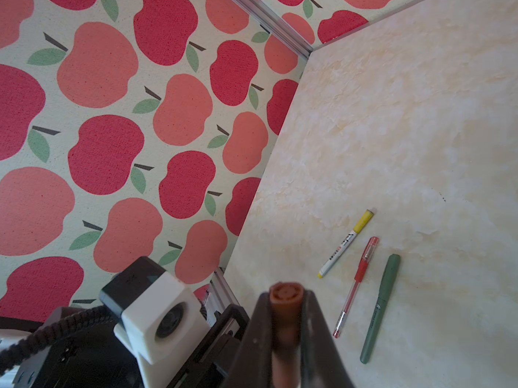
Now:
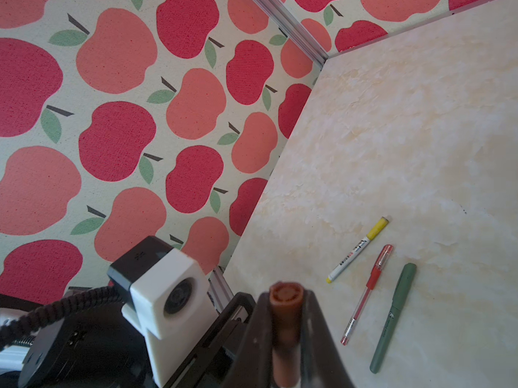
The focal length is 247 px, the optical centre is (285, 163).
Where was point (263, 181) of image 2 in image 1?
[256, 180]
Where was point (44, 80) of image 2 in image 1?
[27, 101]
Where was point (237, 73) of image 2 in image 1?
[222, 74]
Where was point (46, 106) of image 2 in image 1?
[32, 127]
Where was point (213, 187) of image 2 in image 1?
[207, 191]
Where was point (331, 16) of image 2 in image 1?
[310, 8]
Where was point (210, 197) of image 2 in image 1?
[205, 200]
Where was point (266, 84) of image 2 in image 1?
[252, 82]
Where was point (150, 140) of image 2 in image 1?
[139, 151]
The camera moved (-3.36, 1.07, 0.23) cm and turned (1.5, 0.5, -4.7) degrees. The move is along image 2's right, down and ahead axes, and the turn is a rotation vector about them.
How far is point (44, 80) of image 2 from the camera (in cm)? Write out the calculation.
Same point in image 1: (27, 101)
Lens distortion: small, but non-square pixels can throw off triangulation
Depth ≈ 51.6 cm
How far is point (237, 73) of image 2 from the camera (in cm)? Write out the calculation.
Same point in image 1: (222, 74)
Lens distortion: small, but non-square pixels can throw off triangulation
Depth ≈ 73.3 cm
